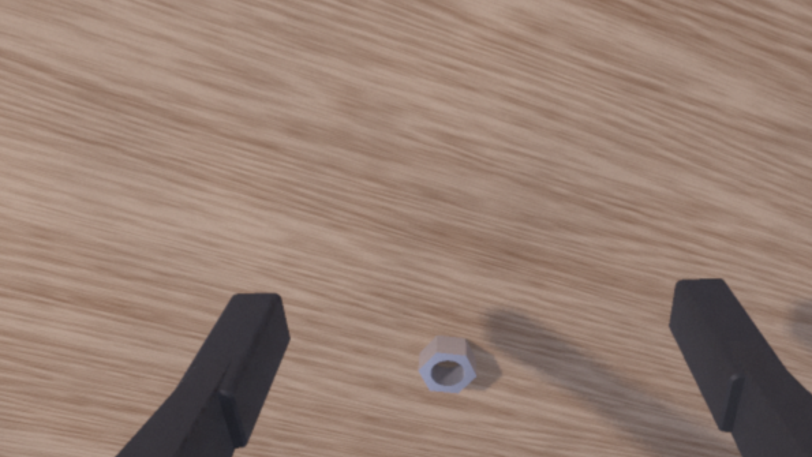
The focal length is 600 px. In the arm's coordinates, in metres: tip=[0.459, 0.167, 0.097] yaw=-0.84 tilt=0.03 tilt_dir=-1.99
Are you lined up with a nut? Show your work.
Nut: at (446, 374)
Spot straight below the gripper: (473, 201)
Offset right in the image ≈ -0.011 m
Offset up in the image ≈ -0.061 m
Image right, in the arm's axes = (cos(yaw), sin(yaw)) = (cos(-0.84), sin(-0.84)) = (0.667, -0.745)
Image up, in the arm's axes = (-sin(yaw), cos(yaw)) = (0.745, 0.667)
Move = offset right · image right + offset up · image up = -0.011 · (0.667, -0.745) + (-0.061) · (0.745, 0.667) = (-0.053, -0.032) m
New position = tip + move = (0.459, 0.167) + (-0.053, -0.032) = (0.406, 0.135) m
Distance to move = √((-0.053)² + (-0.032)²) = 0.062 m
Lined up (within 0.02 m)? 0.062 ≥ 0.02, so no
